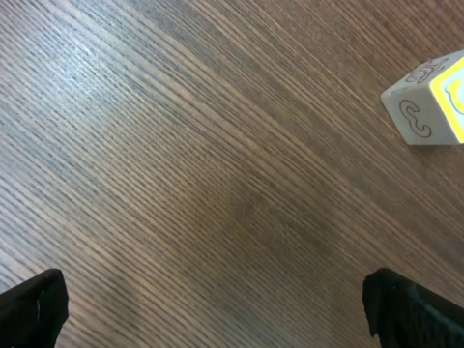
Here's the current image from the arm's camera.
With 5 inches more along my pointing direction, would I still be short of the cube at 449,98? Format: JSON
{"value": false}

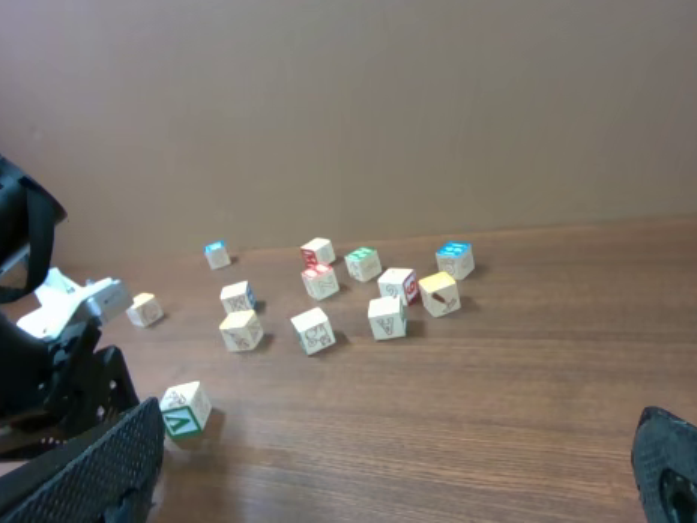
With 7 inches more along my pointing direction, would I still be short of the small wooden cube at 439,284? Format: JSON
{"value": true}

